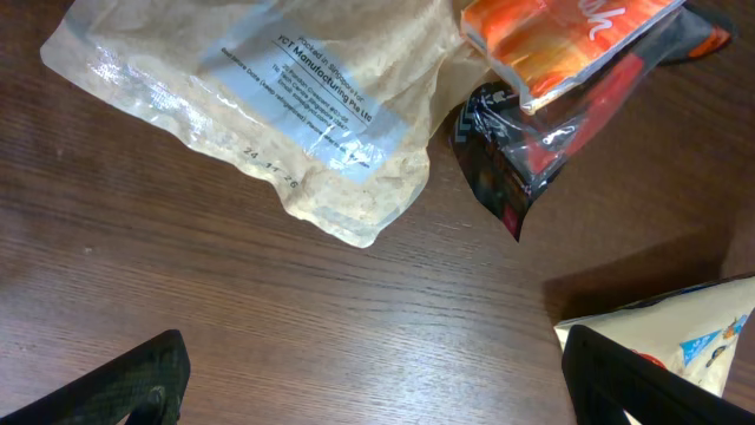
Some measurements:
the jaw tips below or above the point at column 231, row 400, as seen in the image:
above
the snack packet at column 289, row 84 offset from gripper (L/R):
3.1 centimetres to the left
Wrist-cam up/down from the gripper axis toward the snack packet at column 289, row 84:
up
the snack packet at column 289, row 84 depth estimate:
13.4 centimetres
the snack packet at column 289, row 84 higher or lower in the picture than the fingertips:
higher
